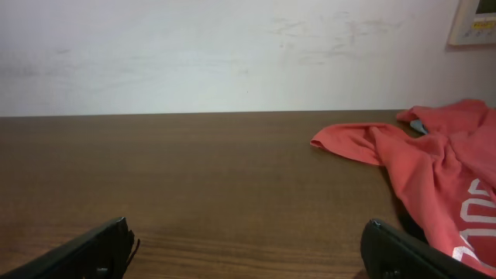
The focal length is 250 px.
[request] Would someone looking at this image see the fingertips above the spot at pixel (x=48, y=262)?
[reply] yes
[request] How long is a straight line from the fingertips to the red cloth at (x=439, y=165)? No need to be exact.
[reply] approximately 35 cm
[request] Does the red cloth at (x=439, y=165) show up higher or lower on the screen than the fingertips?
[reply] higher
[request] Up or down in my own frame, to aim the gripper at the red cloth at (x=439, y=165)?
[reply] down
